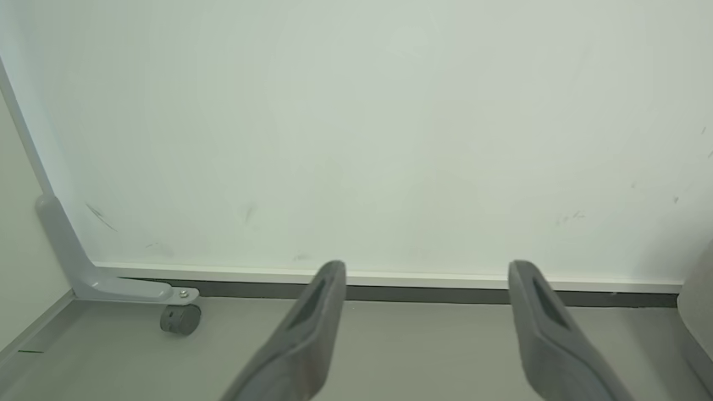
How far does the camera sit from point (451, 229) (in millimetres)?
741

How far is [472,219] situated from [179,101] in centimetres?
50.6

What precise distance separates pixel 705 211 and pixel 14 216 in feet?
3.71

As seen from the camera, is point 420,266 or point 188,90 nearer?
point 188,90

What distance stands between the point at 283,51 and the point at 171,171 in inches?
11.05

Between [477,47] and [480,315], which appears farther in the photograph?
[480,315]

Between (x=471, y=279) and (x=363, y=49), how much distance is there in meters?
0.45

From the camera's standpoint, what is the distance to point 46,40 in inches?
26.87

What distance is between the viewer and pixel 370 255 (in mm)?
782

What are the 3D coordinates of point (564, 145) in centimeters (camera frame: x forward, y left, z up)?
(65.2, -34.1, 9.4)

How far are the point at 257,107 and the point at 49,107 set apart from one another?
322 millimetres

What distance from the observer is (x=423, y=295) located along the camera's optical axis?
816mm

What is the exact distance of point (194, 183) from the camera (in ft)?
2.48

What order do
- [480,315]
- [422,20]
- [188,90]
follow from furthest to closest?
[480,315]
[188,90]
[422,20]

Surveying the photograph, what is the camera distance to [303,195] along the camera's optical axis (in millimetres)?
743

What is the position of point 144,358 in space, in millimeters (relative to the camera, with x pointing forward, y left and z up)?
(716, 354, -266)

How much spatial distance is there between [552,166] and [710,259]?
28.8cm

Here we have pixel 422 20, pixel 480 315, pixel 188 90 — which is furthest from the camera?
pixel 480 315

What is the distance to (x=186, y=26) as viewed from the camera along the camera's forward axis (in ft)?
2.14

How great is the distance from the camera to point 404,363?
2.237ft

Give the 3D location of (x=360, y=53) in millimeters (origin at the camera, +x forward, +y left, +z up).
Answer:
(638, -9, 210)

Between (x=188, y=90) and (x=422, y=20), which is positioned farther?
(x=188, y=90)

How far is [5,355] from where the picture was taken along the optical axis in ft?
2.06
